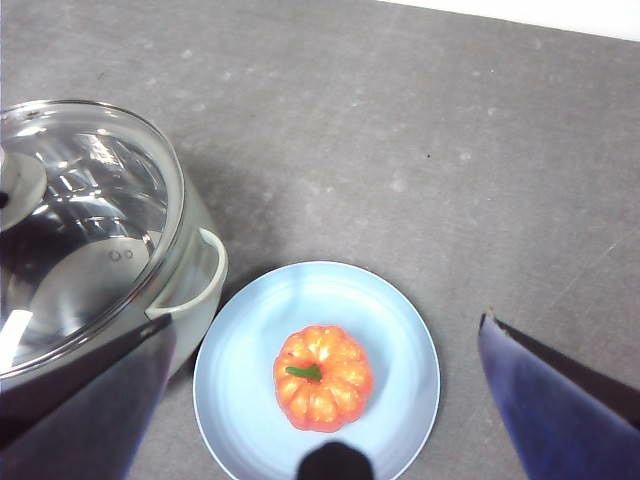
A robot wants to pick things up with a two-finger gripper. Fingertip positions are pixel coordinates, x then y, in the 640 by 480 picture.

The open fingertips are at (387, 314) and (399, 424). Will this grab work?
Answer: No

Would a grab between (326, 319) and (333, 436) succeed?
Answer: Yes

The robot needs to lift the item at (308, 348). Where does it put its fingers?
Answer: [[266, 393], [378, 362]]

